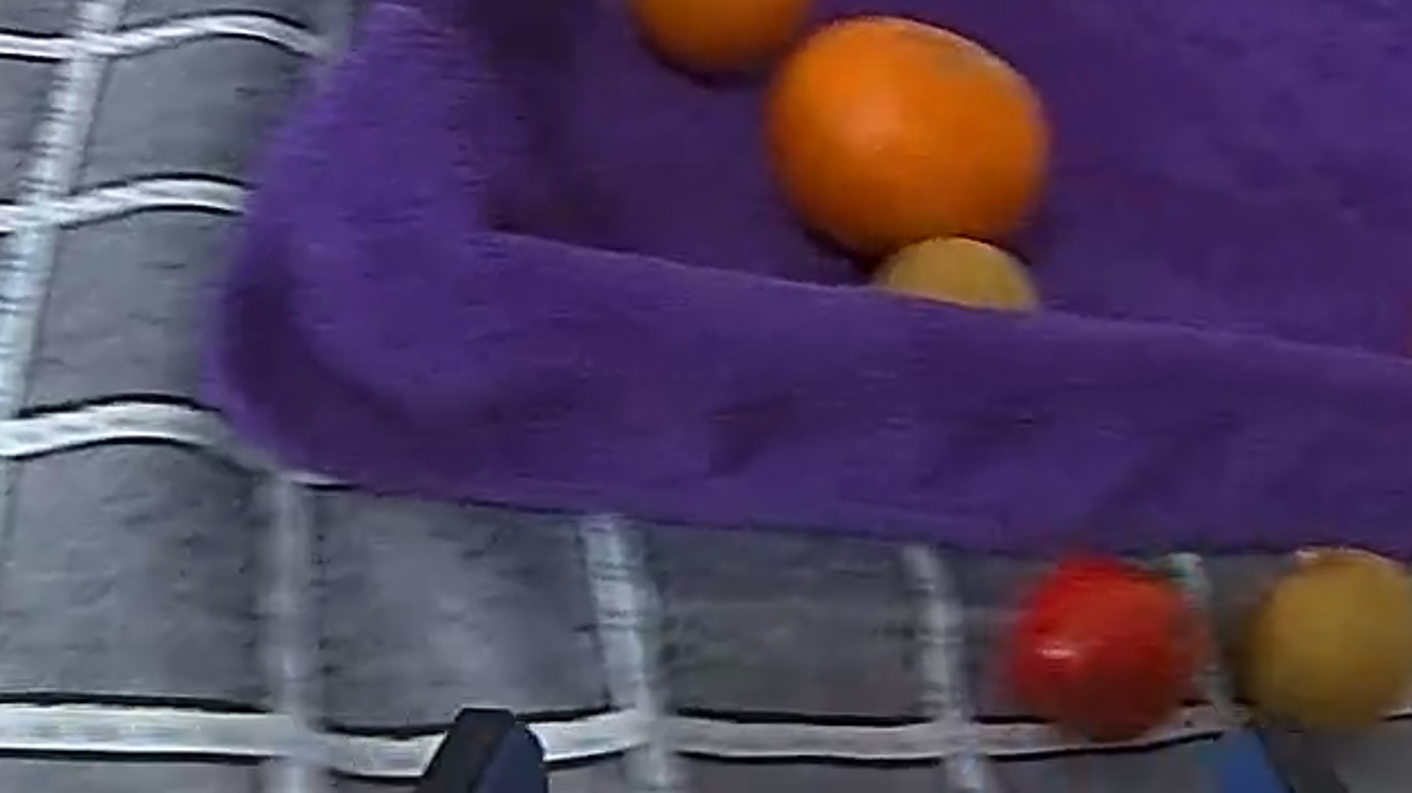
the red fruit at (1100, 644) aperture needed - 25 mm
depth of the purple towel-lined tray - 179 mm
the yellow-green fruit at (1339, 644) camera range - 176 mm
